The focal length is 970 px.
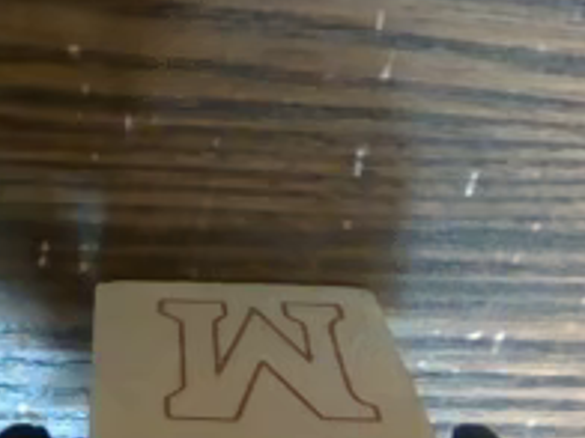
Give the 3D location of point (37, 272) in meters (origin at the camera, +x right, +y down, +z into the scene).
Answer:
(-0.028, 0.006, 0.104)

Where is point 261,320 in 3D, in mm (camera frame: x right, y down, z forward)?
(-3, 10, 100)

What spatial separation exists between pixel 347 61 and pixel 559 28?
0.073 ft

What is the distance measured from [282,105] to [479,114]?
2.1 cm

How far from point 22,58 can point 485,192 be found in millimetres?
51

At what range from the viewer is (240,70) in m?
0.097

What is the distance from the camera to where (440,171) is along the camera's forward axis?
10.6 cm

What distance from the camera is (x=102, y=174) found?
0.329ft

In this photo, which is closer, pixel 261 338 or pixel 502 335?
pixel 261 338

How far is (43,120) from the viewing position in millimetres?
97

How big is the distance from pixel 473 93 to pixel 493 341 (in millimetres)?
31

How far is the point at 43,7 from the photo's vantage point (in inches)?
3.59

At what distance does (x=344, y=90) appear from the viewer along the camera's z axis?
3.95 inches

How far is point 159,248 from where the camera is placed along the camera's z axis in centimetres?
10.5

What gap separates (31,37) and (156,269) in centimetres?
2.9

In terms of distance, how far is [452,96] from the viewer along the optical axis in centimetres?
10.2

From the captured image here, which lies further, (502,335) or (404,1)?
(502,335)

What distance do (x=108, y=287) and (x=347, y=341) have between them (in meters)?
0.026

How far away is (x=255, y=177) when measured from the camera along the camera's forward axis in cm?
10.3

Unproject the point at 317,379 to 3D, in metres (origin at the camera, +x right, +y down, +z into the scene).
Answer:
(0.002, 0.015, 0.092)
